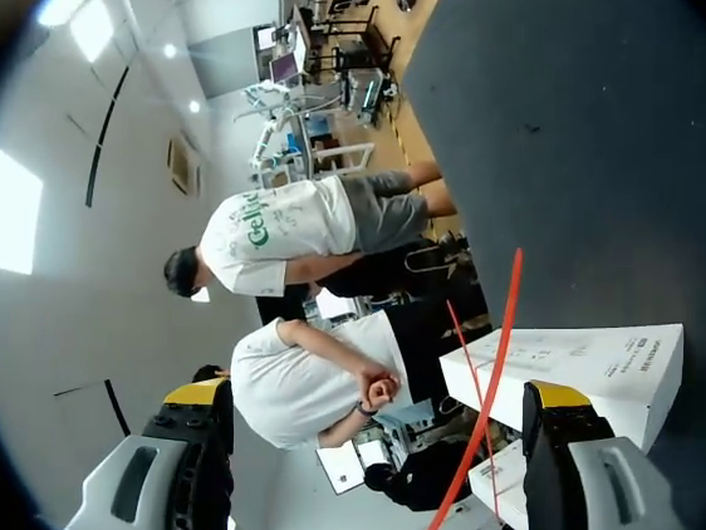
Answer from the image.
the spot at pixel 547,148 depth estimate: 0.19m
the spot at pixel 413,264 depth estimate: 1.26m
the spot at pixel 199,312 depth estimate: 3.04m
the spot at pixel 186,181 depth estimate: 3.23m
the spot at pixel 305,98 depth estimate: 2.15m
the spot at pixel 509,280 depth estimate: 0.30m
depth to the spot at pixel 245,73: 3.96m
